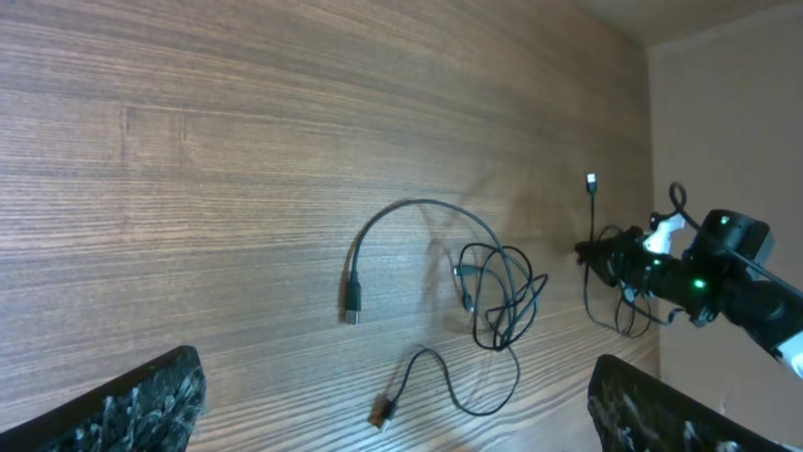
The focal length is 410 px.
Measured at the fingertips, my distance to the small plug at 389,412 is 35 cm.
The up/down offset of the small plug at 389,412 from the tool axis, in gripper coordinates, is 28 cm down.
